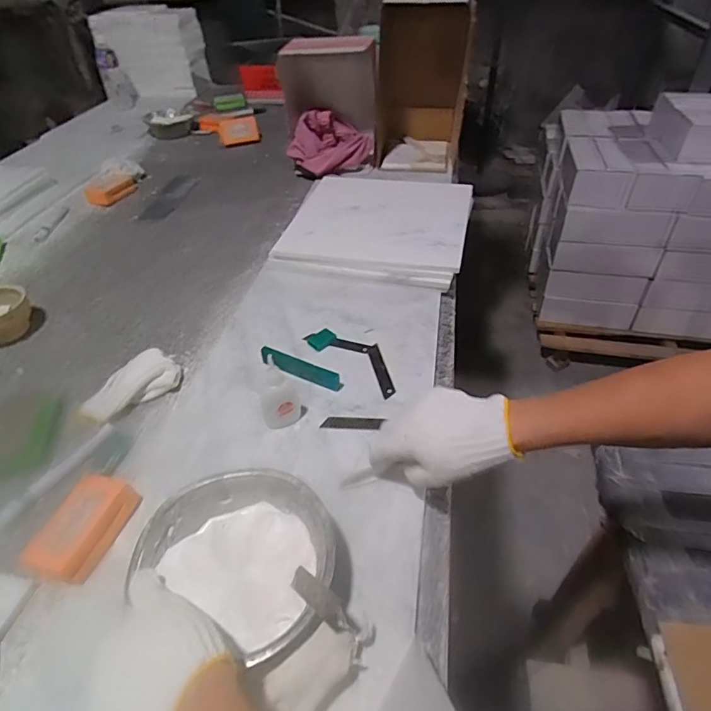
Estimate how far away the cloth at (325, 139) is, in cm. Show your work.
Endpoints: (287, 149), (373, 149)
Actual size ~ 19.6 cm
Size in the image = 373 - 287 = 86 px
Focal length ~ 480 px
Distance = focal length * actual size / size in the image = 480 * 19.6 / 86 = 109.4 cm
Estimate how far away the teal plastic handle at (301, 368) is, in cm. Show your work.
Endpoints: (261, 354), (343, 385)
Actual size ~ 11.3 cm
Size in the image = sqrt((343 - 261)**2 + (385 - 354)**2) = 88 px
Distance = focal length * actual size / size in the image = 480 * 11.3 / 88 = 61.6 cm
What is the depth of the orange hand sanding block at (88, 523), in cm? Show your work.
Endpoints: (119, 478), (44, 579)
Actual size ~ 12.0 cm
Size in the image = sqrt((119 - 44)**2 + (579 - 478)**2) = 126 px
Distance = focal length * actual size / size in the image = 480 * 12.0 / 126 = 45.7 cm
